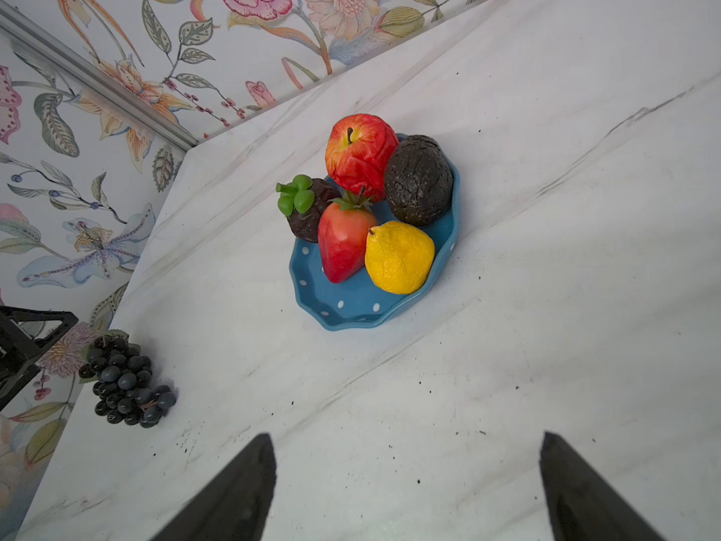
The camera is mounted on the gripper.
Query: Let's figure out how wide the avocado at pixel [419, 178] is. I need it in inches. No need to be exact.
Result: 2
